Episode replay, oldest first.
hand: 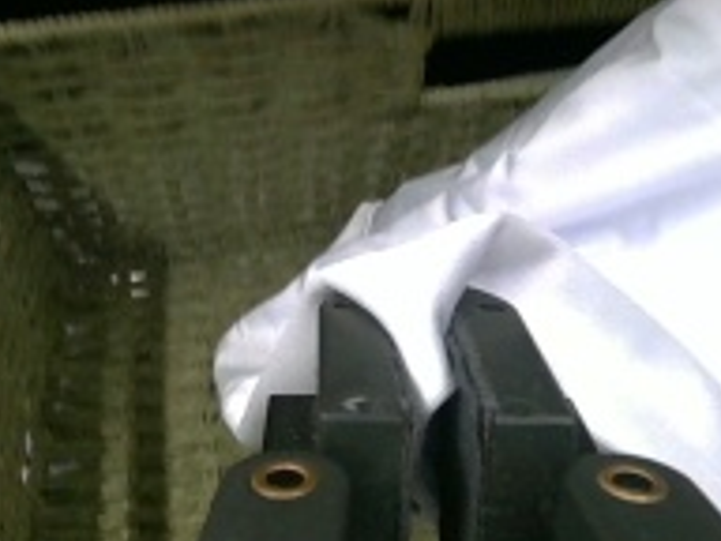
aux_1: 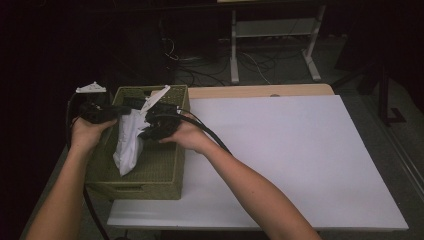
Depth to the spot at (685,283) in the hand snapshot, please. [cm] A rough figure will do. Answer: Approximately 11 cm.
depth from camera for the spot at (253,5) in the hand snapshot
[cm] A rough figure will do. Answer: Approximately 25 cm.
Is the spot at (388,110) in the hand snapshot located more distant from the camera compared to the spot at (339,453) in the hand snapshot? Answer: Yes.
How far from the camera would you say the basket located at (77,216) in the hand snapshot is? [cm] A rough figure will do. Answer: Approximately 30 cm.
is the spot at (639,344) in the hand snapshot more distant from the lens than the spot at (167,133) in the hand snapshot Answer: No.
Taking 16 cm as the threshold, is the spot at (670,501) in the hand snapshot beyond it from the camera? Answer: No.
